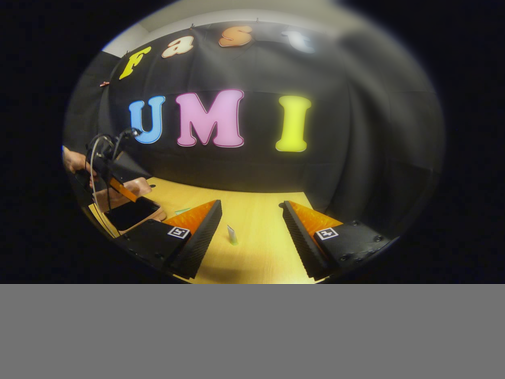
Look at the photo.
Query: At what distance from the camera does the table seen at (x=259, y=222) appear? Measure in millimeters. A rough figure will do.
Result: 445 mm
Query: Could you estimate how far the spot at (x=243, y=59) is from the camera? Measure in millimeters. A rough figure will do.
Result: 559 mm
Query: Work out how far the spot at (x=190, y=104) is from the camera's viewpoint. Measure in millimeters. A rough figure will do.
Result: 592 mm
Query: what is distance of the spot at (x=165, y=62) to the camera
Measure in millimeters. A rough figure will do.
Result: 545 mm
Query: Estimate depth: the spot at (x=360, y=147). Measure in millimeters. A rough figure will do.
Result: 542 mm
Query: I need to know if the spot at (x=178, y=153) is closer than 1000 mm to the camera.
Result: yes
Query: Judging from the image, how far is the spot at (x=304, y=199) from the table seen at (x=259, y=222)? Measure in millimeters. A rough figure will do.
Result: 291 mm
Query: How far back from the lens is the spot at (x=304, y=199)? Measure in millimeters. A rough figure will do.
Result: 590 mm
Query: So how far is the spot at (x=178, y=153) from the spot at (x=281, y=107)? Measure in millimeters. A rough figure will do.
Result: 622 mm
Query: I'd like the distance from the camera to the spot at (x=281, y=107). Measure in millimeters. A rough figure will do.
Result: 594 mm
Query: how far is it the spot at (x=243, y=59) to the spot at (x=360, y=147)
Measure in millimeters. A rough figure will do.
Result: 841 mm
